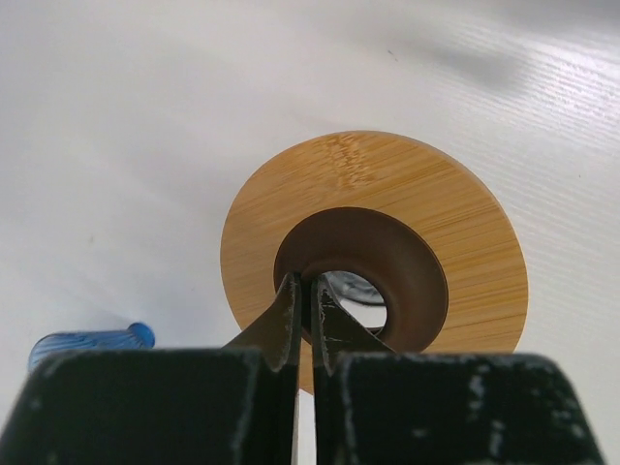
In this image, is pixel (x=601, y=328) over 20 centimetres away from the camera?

Yep.

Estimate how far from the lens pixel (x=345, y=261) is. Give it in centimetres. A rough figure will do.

14 centimetres.

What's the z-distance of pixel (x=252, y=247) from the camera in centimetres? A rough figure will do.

16 centimetres.

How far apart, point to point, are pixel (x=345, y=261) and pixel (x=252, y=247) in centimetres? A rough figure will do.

4 centimetres.

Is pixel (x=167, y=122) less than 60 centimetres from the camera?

Yep.

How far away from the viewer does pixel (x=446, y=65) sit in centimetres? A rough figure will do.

26 centimetres.

